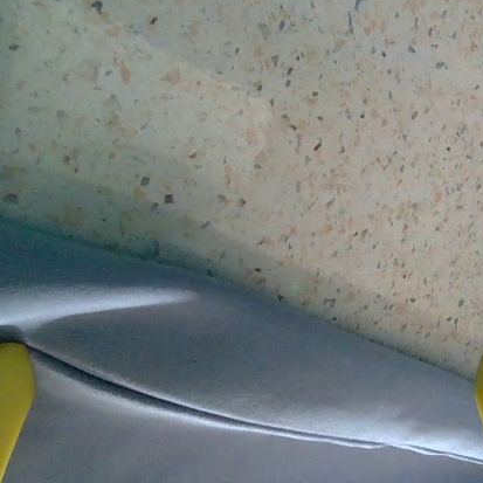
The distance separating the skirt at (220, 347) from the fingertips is 30 mm.
